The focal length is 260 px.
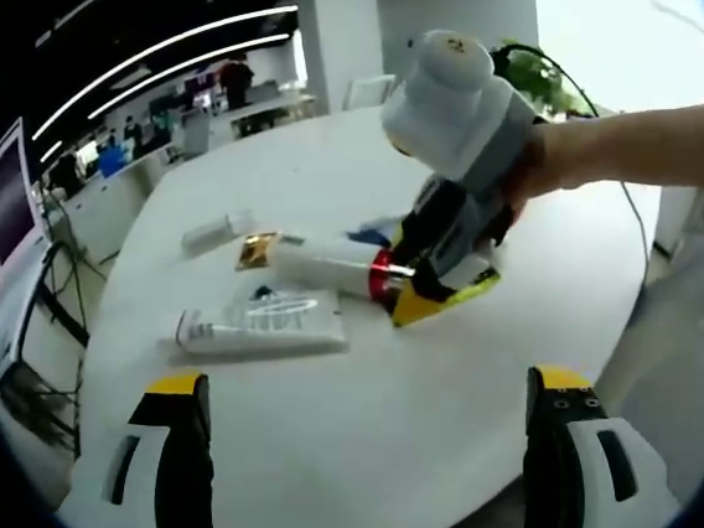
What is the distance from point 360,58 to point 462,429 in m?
3.19

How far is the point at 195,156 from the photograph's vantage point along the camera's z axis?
163.0cm

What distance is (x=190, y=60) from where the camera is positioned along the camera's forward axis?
10.078ft

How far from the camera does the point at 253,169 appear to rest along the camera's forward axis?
1.905ft

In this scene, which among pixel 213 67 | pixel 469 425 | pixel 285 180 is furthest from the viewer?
pixel 213 67

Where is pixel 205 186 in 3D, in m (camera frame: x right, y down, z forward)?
(-0.369, -0.187, 0.564)

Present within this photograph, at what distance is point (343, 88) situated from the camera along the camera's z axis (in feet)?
7.97

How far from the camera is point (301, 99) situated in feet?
7.06

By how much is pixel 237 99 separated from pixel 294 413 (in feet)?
12.88

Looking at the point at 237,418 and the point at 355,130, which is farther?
the point at 355,130

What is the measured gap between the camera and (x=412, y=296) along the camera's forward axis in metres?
0.20

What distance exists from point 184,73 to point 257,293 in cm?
544.6

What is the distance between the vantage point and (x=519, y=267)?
242mm

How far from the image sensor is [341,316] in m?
0.23

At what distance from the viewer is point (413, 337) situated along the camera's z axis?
0.21m

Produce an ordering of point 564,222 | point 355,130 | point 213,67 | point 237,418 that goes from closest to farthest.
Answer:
point 237,418 < point 564,222 < point 355,130 < point 213,67

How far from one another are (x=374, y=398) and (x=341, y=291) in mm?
112

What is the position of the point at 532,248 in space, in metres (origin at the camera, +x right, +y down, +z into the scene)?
(0.213, -0.016, 0.259)

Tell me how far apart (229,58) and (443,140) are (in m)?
5.55

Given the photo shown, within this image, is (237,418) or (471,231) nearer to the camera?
(471,231)

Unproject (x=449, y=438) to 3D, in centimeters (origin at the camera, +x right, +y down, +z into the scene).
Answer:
(6.3, 11.9, 14.1)

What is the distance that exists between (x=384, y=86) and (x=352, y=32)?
1.72m

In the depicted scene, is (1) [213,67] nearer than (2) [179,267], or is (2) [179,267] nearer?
(2) [179,267]
